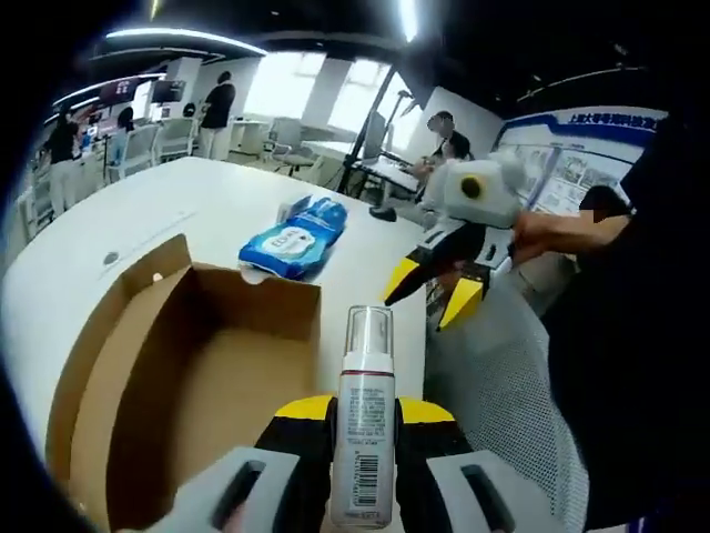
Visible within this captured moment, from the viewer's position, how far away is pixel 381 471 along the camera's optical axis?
7.3 cm

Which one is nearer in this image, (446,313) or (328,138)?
(446,313)

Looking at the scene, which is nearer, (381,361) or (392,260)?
(381,361)

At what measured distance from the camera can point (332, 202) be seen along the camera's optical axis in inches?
20.30

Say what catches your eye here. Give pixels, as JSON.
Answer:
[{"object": "white table", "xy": [144, 205]}, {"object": "clear cap", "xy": [369, 331]}]

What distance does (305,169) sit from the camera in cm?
245.8

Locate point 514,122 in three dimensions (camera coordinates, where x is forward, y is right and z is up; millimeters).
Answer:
(2351, 2282, 2533)

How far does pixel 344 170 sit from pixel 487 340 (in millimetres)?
972

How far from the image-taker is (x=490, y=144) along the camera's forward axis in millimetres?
2885

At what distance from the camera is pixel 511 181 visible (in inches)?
7.05

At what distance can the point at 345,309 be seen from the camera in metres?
0.361

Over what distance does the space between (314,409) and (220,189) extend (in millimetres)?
707

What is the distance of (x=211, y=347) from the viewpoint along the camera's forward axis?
0.753 feet

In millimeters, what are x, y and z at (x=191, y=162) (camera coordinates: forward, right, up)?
(687, -750, 540)

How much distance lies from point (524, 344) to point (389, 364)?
0.828 feet

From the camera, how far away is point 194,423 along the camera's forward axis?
15.7cm

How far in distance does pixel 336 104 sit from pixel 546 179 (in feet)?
11.474

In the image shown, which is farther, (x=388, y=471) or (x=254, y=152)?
(x=254, y=152)
